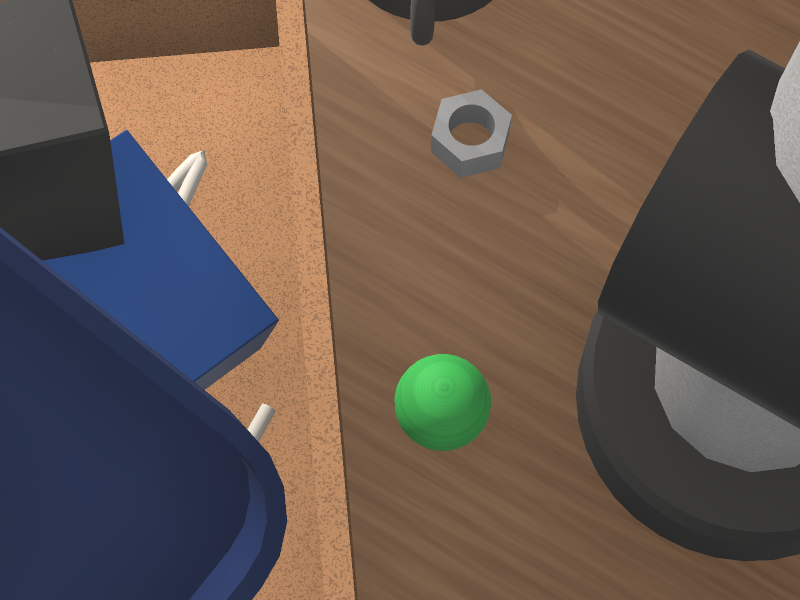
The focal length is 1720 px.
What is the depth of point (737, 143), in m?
0.547
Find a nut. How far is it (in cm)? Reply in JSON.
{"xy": [470, 112], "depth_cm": 76.9}
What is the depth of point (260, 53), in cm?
78.8
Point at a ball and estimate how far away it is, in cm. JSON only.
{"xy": [442, 402], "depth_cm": 68.6}
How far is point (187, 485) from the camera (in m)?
0.612
